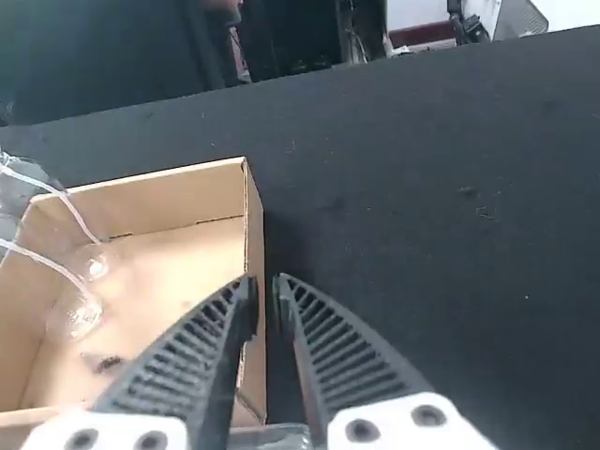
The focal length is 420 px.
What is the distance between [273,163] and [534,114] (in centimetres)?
19.5

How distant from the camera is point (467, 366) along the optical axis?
214 millimetres

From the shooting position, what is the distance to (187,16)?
2.221 feet

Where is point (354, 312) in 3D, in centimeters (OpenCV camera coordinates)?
(3.4, 5.3, 24.3)

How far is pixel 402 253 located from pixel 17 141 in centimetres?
40.4

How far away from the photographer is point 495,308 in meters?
0.23

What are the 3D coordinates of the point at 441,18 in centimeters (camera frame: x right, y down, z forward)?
(48.8, -67.4, 142.9)

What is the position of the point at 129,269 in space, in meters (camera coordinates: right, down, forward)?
(-0.114, 0.034, 0.294)

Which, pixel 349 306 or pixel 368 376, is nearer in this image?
pixel 368 376

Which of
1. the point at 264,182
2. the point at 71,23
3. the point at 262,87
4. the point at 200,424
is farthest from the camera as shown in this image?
the point at 71,23

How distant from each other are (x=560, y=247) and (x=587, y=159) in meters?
0.07

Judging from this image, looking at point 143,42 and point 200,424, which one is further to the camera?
point 143,42

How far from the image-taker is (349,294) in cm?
25.1

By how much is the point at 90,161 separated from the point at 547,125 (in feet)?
1.23

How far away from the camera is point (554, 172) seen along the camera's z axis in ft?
0.90

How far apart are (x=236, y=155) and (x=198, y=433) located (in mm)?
289

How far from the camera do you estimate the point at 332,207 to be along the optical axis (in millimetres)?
295

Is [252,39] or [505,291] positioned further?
[252,39]

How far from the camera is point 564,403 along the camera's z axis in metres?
0.20

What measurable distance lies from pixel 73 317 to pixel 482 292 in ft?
0.82

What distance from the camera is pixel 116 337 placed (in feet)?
0.86

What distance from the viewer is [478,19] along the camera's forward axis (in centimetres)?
128.1

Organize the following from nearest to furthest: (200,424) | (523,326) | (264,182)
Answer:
(200,424) → (523,326) → (264,182)
